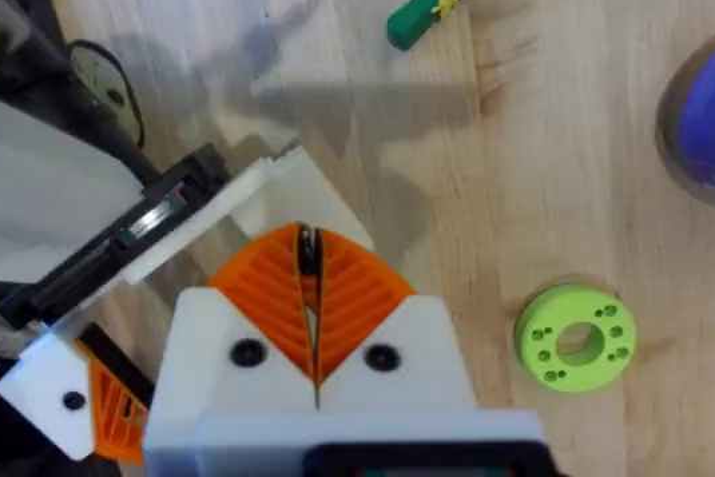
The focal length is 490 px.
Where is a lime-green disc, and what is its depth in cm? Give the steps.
Location: (571, 303)
Edges: (535, 377), (615, 298)
Size in pixels = sqrt((615 - 535)**2 + (377 - 298)**2) = 112 px
Actual size ~ 8.6 cm
Distance = focal length * actual size / size in pixels = 490 * 8.6 / 112 = 37.6 cm
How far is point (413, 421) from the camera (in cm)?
10.6
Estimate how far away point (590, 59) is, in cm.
34.8
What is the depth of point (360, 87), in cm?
35.7
